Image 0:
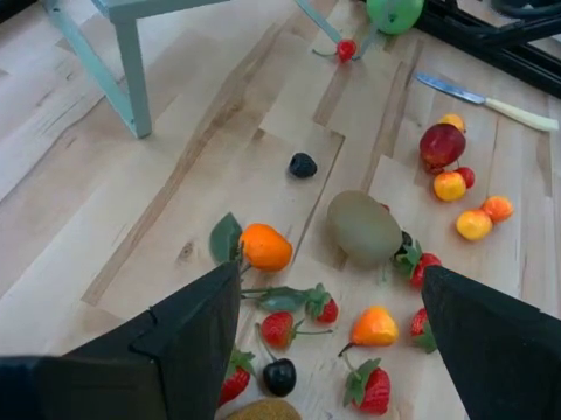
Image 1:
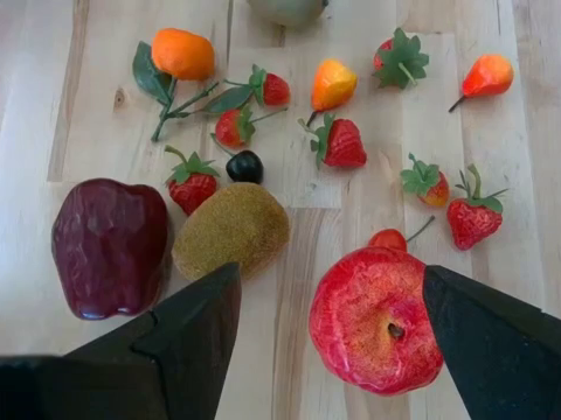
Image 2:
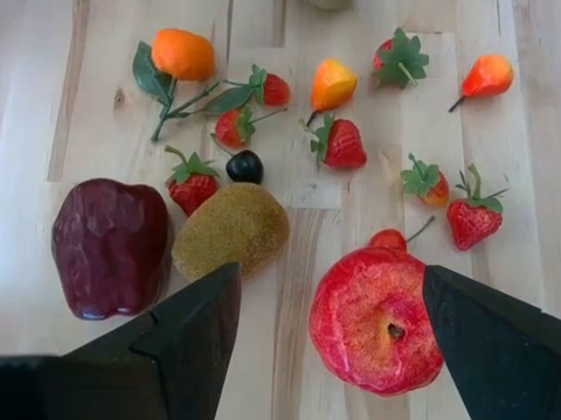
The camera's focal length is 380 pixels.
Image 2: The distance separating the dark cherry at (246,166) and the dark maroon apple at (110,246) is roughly 10cm.
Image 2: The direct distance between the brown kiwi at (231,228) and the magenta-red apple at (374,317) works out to 9cm.
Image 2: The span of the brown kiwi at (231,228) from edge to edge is 7cm.
